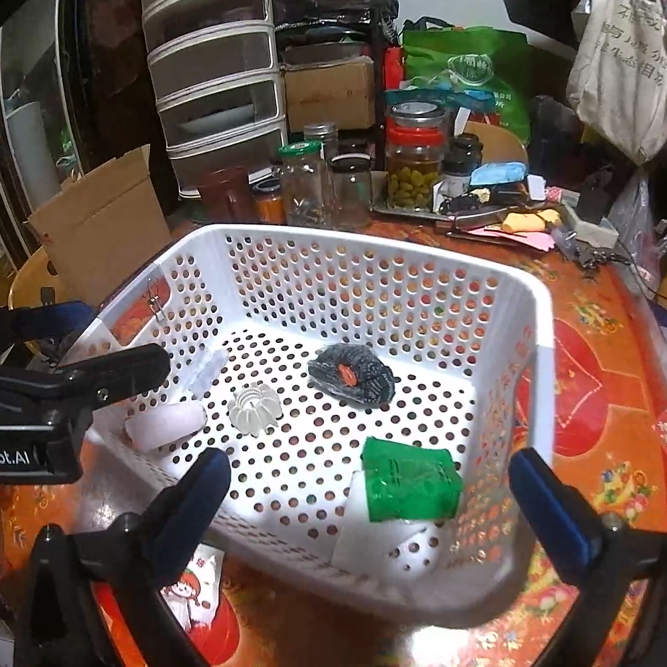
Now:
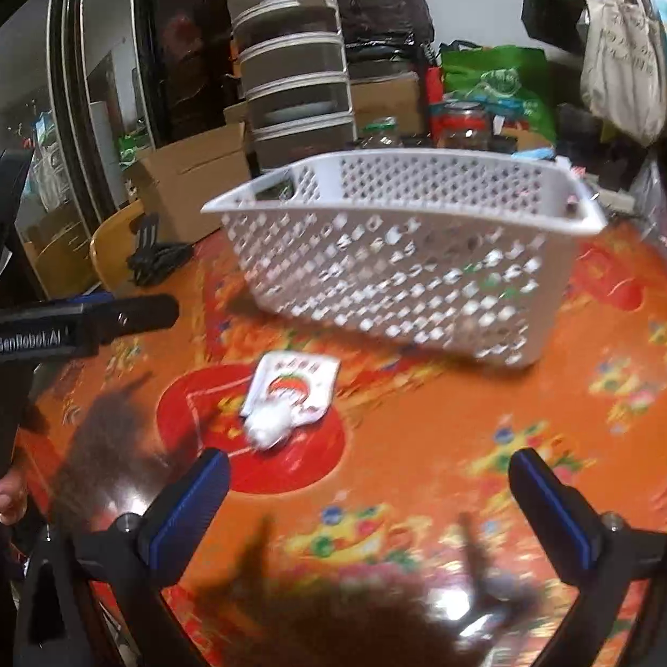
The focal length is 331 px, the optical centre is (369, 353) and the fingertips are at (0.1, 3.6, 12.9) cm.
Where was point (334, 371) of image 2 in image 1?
[219, 566]
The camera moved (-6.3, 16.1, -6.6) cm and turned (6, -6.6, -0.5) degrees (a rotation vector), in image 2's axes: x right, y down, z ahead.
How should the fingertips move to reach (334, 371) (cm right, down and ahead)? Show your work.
Same point in image 1: (219, 566)
Lens distortion: too large to triangulate
Depth ~ 24.5 cm
Right of the camera = (x - centre x) * depth / focal length = (334 - 369) * 24.5 / 331 = -2.6 cm
Down from the camera = (y - centre y) * depth / focal length = (371 - 353) * 24.5 / 331 = 1.3 cm
Offset = (right, down, depth) - fingertips = (-2.6, 1.3, 24.5) - (0.1, 3.6, 12.9) = (-2.7, -2.3, 11.6) cm
Between the fingers? no
